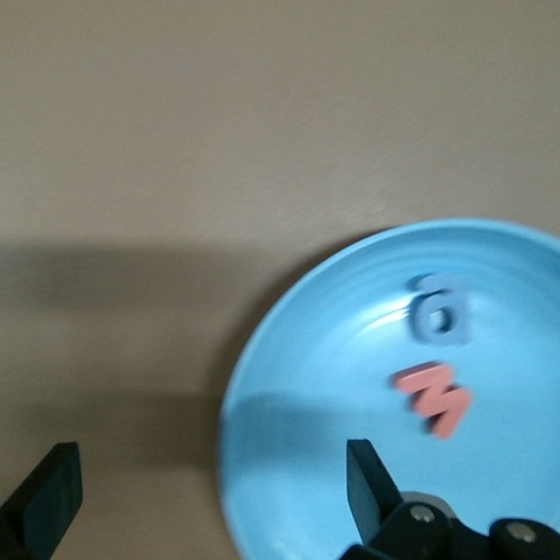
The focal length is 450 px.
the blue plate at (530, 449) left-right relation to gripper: right
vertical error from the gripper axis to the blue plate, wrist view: 2.5 cm down
